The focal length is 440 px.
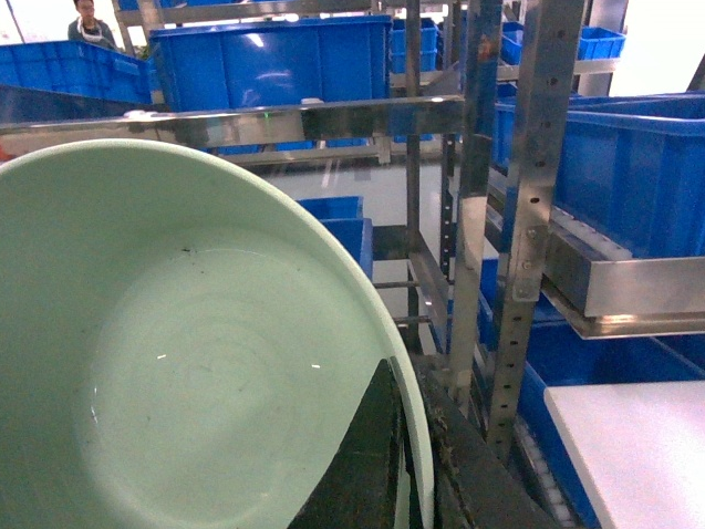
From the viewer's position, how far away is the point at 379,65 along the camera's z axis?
2.981 feet

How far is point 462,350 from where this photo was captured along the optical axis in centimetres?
73.5

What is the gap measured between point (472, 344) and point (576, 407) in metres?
0.183

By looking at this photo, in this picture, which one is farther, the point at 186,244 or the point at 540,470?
the point at 540,470

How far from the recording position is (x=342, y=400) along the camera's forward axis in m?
0.105

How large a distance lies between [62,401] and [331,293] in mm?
81

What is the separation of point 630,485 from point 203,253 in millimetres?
586

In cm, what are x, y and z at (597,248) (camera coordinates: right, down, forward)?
(32.3, -2.1, 57.7)

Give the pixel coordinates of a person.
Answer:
(91,21)

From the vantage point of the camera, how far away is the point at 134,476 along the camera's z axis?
0.117m

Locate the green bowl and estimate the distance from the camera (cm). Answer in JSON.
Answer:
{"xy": [188, 365], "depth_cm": 11.8}

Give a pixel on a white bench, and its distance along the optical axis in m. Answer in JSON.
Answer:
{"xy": [630, 453], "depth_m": 0.532}

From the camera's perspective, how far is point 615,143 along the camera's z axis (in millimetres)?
625

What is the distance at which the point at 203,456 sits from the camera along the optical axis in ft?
0.378

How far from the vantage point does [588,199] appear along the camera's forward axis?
73.6 centimetres

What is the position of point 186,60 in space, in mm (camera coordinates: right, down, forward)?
(-342, -422, 926)

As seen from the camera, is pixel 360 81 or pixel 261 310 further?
pixel 360 81

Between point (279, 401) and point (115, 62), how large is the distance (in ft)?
3.934

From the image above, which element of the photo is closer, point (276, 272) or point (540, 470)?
point (276, 272)

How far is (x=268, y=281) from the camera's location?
4.34 inches
